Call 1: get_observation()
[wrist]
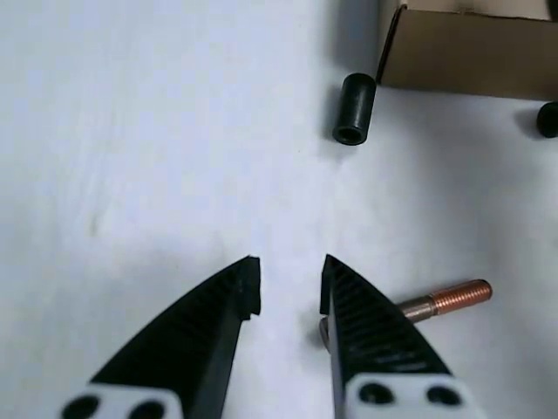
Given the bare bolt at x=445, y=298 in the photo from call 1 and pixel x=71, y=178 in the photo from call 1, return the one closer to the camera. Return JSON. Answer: {"result": "bare bolt at x=445, y=298 in the photo from call 1"}
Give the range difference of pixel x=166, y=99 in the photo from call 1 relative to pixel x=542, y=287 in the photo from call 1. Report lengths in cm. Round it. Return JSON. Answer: {"result_cm": 5}
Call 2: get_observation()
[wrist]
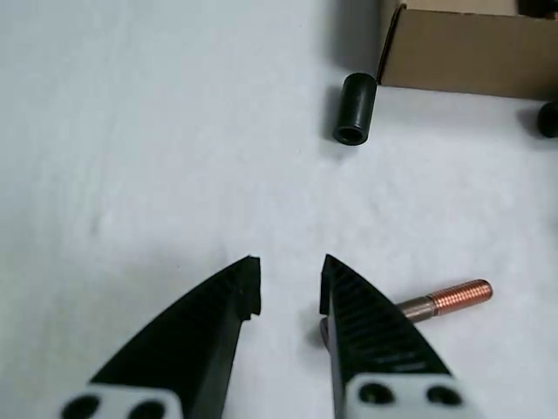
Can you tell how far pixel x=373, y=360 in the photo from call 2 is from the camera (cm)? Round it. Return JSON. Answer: {"result_cm": 9}
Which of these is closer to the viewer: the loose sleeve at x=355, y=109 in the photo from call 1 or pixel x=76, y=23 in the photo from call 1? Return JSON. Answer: {"result": "loose sleeve at x=355, y=109 in the photo from call 1"}
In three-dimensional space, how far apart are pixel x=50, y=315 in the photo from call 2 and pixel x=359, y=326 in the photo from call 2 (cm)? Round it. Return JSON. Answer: {"result_cm": 15}
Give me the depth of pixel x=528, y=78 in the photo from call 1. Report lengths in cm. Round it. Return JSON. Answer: {"result_cm": 20}
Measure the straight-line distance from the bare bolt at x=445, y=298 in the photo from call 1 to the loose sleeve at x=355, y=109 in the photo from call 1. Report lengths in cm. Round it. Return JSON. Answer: {"result_cm": 10}
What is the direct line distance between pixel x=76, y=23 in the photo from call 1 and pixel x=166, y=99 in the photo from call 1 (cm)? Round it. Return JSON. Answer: {"result_cm": 9}
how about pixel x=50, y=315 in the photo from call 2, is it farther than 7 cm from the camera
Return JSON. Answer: {"result": true}
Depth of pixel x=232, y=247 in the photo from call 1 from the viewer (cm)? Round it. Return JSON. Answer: {"result_cm": 19}
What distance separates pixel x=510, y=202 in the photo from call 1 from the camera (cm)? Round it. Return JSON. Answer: {"result_cm": 19}
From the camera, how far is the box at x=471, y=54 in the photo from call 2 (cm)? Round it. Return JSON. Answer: {"result_cm": 20}
